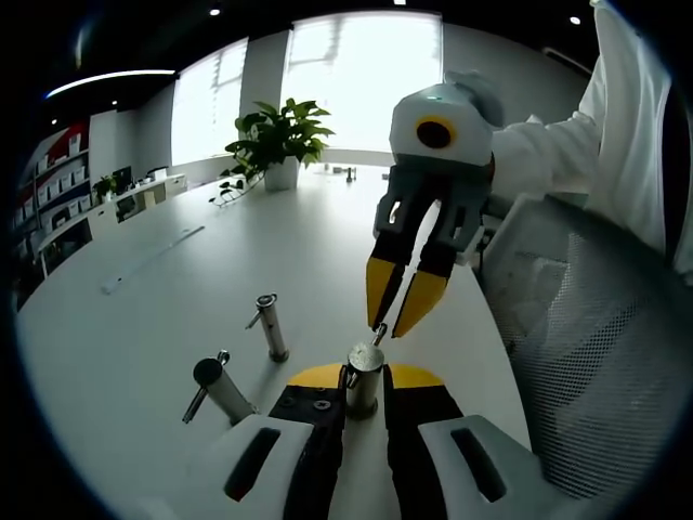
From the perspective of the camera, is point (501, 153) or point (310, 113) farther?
point (310, 113)

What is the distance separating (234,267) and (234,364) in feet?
0.595

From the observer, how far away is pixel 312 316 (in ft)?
0.765

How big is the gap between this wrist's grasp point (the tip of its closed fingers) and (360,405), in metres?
0.042

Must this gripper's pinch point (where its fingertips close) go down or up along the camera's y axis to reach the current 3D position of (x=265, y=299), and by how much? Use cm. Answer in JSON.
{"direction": "up", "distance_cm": 3.4}

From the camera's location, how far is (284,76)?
1841 mm

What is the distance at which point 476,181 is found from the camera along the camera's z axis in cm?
15.3

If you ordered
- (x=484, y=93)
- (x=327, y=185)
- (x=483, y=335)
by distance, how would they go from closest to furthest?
(x=484, y=93) < (x=483, y=335) < (x=327, y=185)

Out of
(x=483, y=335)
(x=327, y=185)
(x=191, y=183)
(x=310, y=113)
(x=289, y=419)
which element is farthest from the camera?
(x=191, y=183)

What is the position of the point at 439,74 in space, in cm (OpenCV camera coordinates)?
(78.7, -193.1, 162.5)

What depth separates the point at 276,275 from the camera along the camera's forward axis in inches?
11.63

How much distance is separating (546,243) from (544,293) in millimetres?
69

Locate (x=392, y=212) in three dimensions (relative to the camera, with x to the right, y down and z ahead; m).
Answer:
(0.024, -0.040, 0.171)

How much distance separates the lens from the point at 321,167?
4.781 feet

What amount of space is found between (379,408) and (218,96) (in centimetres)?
372.3

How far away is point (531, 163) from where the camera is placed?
17.1 centimetres

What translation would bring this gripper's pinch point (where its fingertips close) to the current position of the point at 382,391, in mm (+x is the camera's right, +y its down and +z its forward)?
(13, 42, 46)

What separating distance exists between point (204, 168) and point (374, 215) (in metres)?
3.408

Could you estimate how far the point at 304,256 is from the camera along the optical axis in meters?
0.349

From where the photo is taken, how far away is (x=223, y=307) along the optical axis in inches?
9.01

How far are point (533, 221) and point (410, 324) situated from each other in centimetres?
26.2

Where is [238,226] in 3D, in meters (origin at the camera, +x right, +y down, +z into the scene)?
(-0.270, -0.083, 0.449)

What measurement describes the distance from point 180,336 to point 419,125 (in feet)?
0.945

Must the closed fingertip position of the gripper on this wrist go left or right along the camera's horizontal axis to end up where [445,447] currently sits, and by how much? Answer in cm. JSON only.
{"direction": "right", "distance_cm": 2.0}

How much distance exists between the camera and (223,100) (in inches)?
82.91

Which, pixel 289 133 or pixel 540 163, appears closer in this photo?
pixel 540 163

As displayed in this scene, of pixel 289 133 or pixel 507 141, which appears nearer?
pixel 507 141
